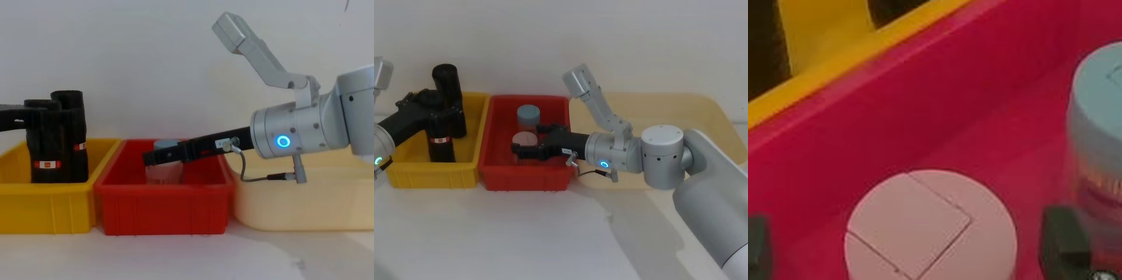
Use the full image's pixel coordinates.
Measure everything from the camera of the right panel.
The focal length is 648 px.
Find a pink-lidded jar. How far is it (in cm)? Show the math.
Position in the image: (931, 243)
Edges: (845, 259), (1016, 259)
Apparent size = 1016 - 845 = 171 px
Actual size ~ 4.8 cm
Depth = focal length * actual size / apparent size = 648 * 4.8 / 171 = 18.2 cm
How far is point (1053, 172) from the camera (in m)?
0.293
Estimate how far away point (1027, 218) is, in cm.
27.9
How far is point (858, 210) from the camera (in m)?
0.194
